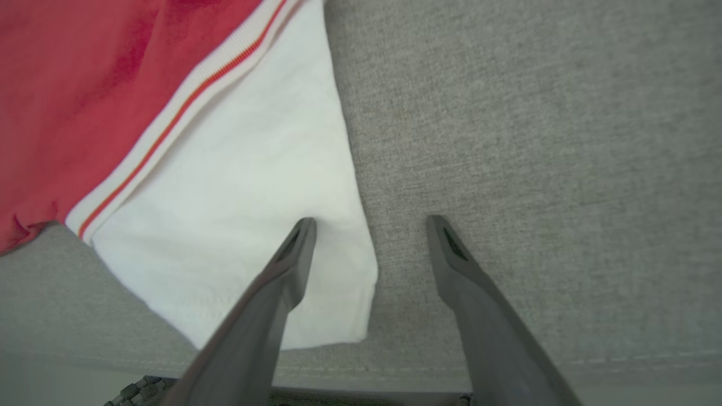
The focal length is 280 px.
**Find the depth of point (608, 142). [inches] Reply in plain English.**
Point (608, 142) lies at roughly 3.5 inches from the camera.

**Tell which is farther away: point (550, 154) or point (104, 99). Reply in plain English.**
Looking at point (550, 154) and point (104, 99), the one further back is point (104, 99).

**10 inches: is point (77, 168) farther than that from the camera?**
nope

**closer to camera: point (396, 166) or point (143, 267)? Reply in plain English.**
Measured from the camera, the closer of point (396, 166) and point (143, 267) is point (396, 166).

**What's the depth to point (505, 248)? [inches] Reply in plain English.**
The depth of point (505, 248) is 4.1 inches.

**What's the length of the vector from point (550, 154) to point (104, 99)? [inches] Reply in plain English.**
In the real scene, point (550, 154) and point (104, 99) are separated by 8.3 inches, point to point.

